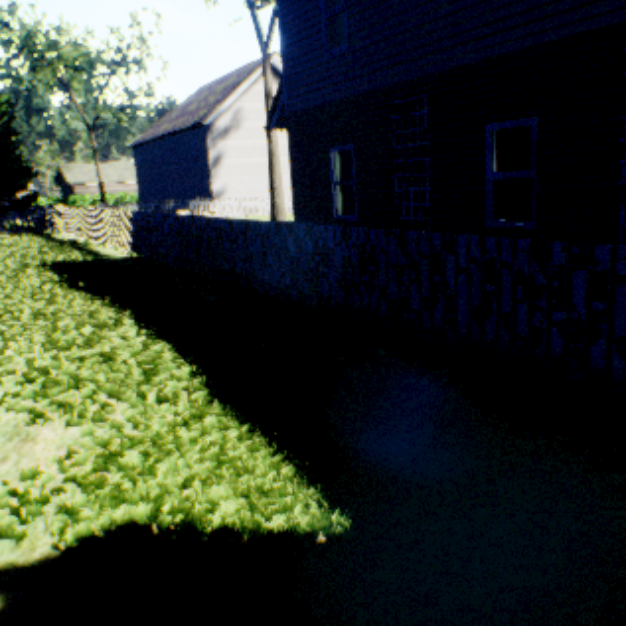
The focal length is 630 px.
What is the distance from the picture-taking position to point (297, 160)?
15739 mm

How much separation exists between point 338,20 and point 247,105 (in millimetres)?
27357

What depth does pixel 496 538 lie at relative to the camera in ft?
10.3

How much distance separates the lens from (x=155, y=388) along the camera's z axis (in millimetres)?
5781

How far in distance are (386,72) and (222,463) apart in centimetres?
980

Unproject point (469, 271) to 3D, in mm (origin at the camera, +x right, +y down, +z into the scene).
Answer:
(1585, -414, 6338)

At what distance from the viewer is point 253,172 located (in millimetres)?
43015

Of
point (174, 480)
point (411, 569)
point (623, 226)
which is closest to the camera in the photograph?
point (411, 569)

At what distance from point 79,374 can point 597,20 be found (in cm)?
747

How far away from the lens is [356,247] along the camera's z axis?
8096 mm

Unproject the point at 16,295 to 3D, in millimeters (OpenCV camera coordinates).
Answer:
(-5533, -319, 12113)

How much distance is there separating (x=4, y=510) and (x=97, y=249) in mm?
19812

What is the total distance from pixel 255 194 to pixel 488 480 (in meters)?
40.9

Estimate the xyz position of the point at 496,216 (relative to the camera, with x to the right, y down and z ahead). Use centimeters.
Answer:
(309, -161, 1051)

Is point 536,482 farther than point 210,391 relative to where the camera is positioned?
No

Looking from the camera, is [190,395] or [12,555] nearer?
[12,555]

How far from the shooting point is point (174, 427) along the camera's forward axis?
16.2 ft

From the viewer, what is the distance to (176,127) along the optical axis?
46865mm

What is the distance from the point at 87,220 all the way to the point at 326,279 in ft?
61.5

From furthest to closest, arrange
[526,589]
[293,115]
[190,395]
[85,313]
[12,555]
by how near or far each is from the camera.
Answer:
[293,115] → [85,313] → [190,395] → [12,555] → [526,589]

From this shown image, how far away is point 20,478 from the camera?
4309 millimetres

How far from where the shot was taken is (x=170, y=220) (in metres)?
15.2

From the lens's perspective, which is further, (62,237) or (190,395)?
(62,237)
